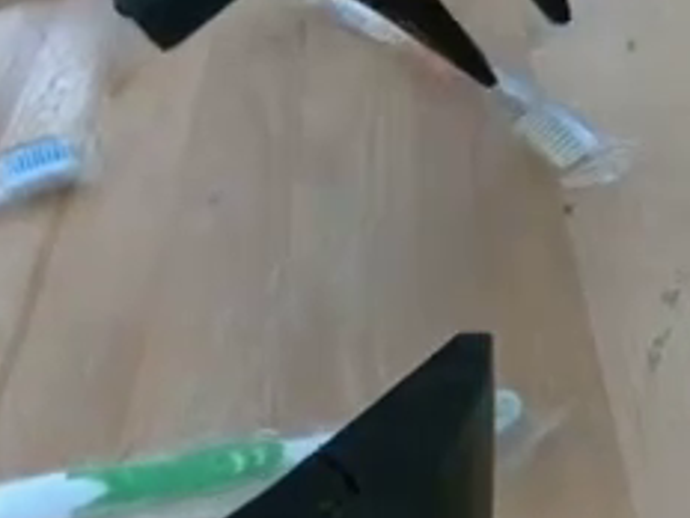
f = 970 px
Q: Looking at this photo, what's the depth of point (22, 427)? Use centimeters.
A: Roughly 31.5 cm.
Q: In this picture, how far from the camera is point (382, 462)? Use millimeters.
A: Roughly 74 mm.
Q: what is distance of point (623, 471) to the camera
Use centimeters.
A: Roughly 22.7 cm.
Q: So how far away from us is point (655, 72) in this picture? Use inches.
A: Roughly 12.8 in.
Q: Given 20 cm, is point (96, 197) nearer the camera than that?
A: No.
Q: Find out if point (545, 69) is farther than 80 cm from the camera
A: No.
